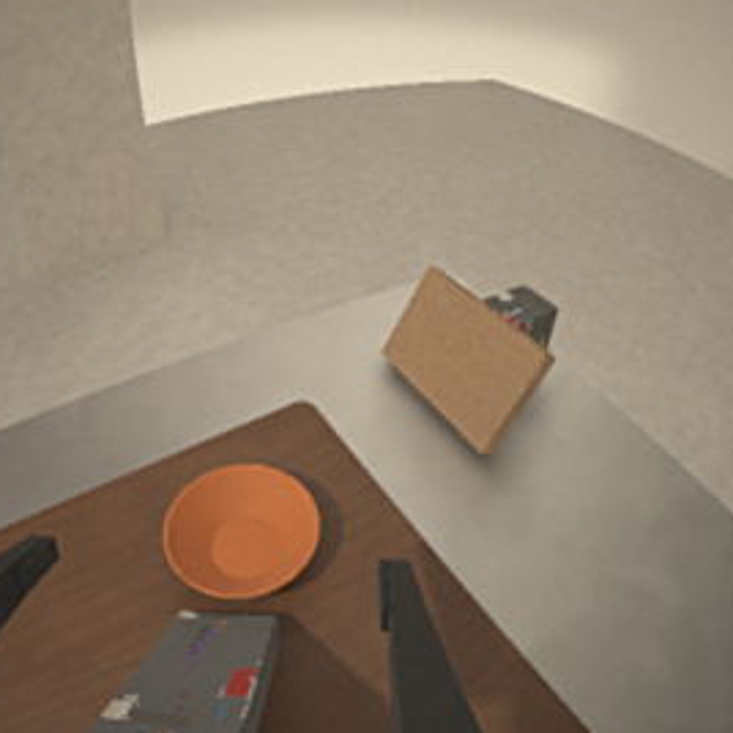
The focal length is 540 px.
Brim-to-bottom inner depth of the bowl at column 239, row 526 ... 0.025 meters
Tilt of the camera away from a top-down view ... 49 degrees
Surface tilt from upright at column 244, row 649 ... 45 degrees
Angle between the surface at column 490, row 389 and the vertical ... 31 degrees
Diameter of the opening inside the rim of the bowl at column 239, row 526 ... 0.093 meters
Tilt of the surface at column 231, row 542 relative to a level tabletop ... 1 degree
